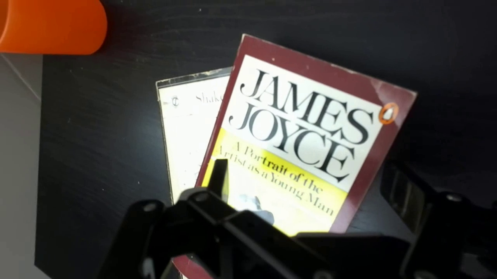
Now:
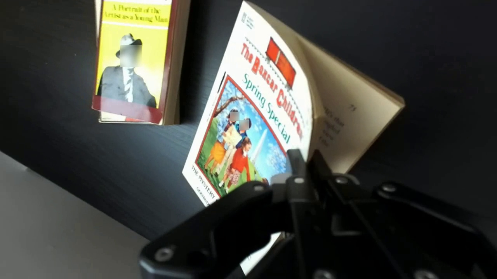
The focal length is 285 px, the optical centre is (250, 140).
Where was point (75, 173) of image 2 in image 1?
out of view
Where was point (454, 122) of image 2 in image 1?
out of view
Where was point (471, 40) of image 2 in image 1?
out of view
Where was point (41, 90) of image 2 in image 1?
[98, 220]
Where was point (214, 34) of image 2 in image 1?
hidden
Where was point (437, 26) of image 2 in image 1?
out of view
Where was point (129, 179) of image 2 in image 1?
out of view
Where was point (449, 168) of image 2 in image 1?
out of view
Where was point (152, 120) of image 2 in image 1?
out of view
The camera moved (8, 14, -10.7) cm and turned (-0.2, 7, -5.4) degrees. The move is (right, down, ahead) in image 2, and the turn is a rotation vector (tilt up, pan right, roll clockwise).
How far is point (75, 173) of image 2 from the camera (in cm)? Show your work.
Same point in image 1: out of view, so can't triangulate
Depth ≈ 38.9 cm
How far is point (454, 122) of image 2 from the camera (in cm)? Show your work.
Same point in image 1: out of view, so can't triangulate
Depth ≈ 23.4 cm
